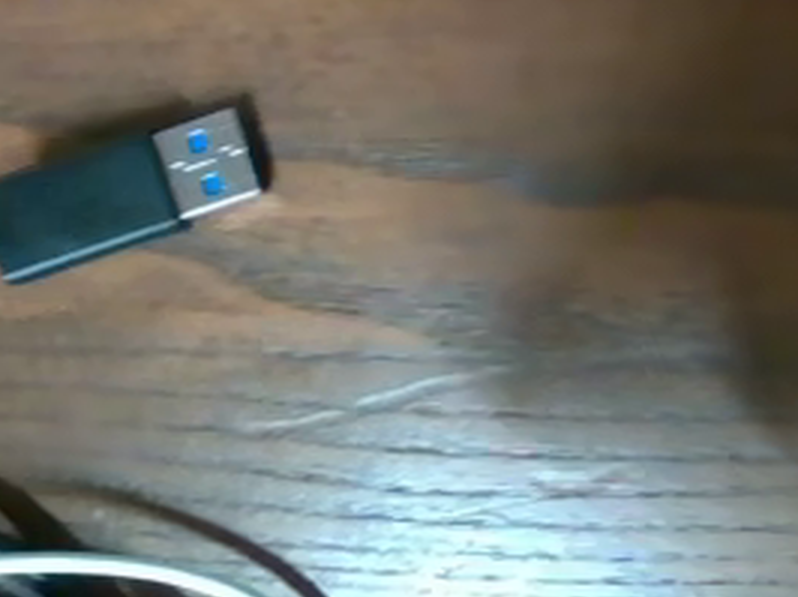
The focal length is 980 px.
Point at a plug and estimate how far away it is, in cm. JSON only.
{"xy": [127, 187], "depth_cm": 13.9}
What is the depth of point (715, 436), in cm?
13.1
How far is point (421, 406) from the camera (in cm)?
14.1
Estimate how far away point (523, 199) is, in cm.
13.0
